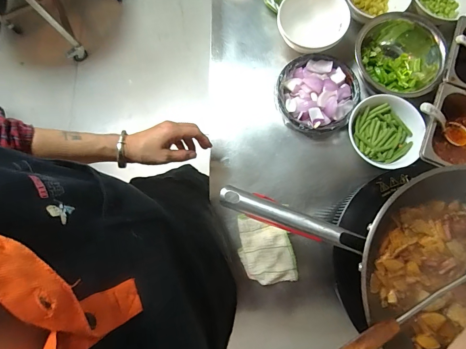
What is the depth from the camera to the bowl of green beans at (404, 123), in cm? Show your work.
Opposite edges: (348, 131), (425, 131)
Physical size parallel to the image plane ≈ 15.1 cm
Size in pixels = 425 − 348 = 77 px
Focal length ≈ 290 px
Depth = focal length × physical size ÷ size in pixels = 290 × 15.1 ÷ 77 = 56.9 cm
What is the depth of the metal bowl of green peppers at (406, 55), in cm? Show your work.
Opposite edges: (354, 55), (447, 55)
Physical size parallel to the image plane ≈ 19.2 cm
Size in pixels = 447 − 354 = 93 px
Depth = focal length × physical size ÷ size in pixels = 290 × 19.2 ÷ 93 = 59.9 cm
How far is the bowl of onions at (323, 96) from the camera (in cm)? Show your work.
Opposite edges: (275, 95), (360, 95)
Physical size parallel to the image plane ≈ 18.2 cm
Size in pixels = 360 − 275 = 85 px
Depth = focal length × physical size ÷ size in pixels = 290 × 18.2 ÷ 85 = 62.1 cm
